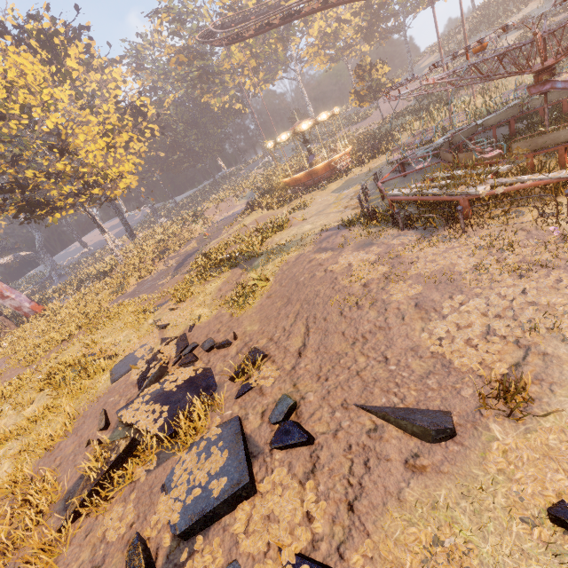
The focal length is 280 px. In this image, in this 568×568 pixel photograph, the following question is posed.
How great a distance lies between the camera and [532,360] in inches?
167

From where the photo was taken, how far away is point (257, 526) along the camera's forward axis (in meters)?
3.89

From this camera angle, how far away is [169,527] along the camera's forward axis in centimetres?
436

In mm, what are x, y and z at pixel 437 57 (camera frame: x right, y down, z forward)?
(26482, -38999, 48844)

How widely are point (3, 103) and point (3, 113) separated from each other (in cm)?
95

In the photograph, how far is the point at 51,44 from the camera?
1373 inches

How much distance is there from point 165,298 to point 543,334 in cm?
1479

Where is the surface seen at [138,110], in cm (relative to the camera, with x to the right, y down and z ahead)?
(-2092, -2501, 4094)

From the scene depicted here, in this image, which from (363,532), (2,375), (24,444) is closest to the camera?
(363,532)

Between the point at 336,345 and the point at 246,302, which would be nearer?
the point at 336,345

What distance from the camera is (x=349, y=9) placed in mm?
48844

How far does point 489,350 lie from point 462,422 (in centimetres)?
138

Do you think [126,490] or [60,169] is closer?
[126,490]

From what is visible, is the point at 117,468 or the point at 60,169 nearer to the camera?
the point at 117,468

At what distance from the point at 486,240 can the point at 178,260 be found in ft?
79.7

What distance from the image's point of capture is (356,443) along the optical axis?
14.2 ft

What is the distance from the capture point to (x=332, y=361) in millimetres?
6062

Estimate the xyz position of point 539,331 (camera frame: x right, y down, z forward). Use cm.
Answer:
(396, 74, 441)

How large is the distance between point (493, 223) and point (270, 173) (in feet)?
120

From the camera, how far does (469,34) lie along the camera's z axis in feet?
145

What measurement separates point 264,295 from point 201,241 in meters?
21.7

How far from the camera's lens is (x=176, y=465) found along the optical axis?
5418 millimetres

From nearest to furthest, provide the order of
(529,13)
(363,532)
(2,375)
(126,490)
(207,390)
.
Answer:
(363,532)
(126,490)
(207,390)
(2,375)
(529,13)
